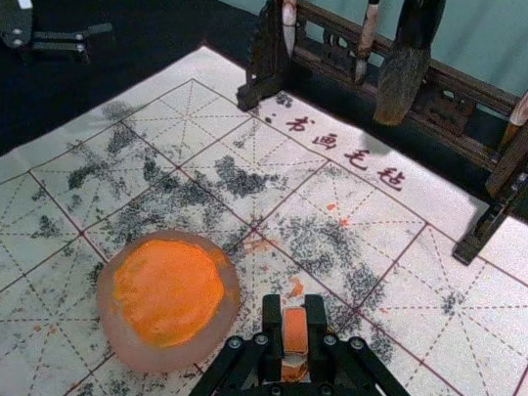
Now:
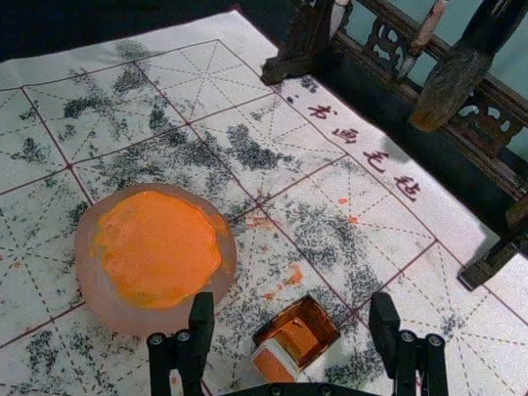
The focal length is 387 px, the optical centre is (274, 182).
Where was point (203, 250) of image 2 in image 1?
[207, 284]
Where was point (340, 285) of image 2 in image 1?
[340, 287]
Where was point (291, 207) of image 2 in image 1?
[284, 224]
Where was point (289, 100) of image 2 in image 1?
[268, 120]
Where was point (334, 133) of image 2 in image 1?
[314, 142]
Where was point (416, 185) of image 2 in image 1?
[399, 174]
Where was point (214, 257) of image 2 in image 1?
[218, 288]
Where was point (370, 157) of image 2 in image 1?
[351, 158]
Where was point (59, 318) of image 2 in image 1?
[96, 370]
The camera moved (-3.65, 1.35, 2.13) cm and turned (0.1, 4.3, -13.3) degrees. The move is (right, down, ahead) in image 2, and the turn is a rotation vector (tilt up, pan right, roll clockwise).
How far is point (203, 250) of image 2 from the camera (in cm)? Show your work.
Match in image 1: (207, 284)
Lens distortion: small
With the camera's turn undone = (207, 284) rotated by (-0.1, -4.3, 13.3) degrees = (155, 265)
Shift in x = 155 - 203 = -48 px
Pixels from centre = 155 - 274 = -119 px
Depth = (focal length * move right - pixels from centre * move ahead) / shift = (387 * (-3.65) - (-119) * 2.13) / (-48) = (-1412.55 - (-253.47)) / (-48) = -1159.08 / (-48) = 24.1 cm
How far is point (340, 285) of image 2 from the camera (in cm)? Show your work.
Match in image 1: (340, 287)
Lens distortion: small
With the camera's turn undone = (340, 287) rotated by (-0.1, -4.3, 13.3) degrees = (285, 296)
Shift in x = 285 - 340 = -55 px
Pixels from centre = 285 - 274 = 11 px
Depth = (focal length * move right - pixels from centre * move ahead) / shift = (387 * (-3.65) - 11 * 2.13) / (-55) = (-1412.55 - 23.43) / (-55) = -1435.98 / (-55) = 26.1 cm
